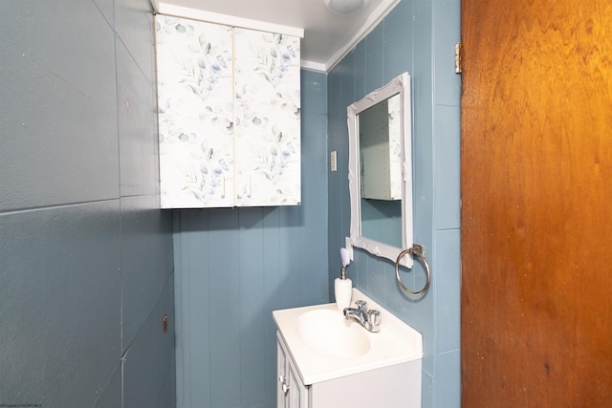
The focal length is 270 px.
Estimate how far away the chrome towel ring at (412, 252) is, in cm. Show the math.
Edge pixels: (414, 243), (414, 296)
Real size ~ 19.4 cm
Apparent size = 296 - 243 = 53 px
Distance = focal length * real size / apparent size = 270 * 19.4 / 53 = 98.8 cm
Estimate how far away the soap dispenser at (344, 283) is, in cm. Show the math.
Edge pixels: (343, 247), (343, 310)
Real size ~ 31.4 cm
Apparent size = 310 - 247 = 63 px
Distance = focal length * real size / apparent size = 270 * 31.4 / 63 = 134.6 cm
